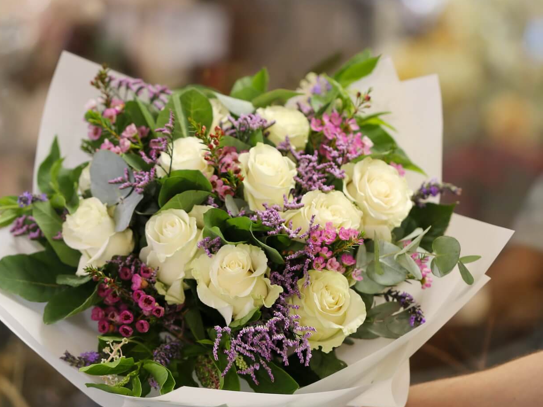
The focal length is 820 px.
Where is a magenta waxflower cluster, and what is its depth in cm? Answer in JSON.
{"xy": [124, 310], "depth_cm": 60.6}
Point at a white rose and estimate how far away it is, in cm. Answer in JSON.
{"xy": [171, 249], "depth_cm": 57.2}
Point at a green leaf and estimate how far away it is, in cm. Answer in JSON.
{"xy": [25, 276], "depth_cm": 63.7}
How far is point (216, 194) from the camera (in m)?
0.600
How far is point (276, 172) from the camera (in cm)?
57.9
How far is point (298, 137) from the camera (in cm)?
63.0
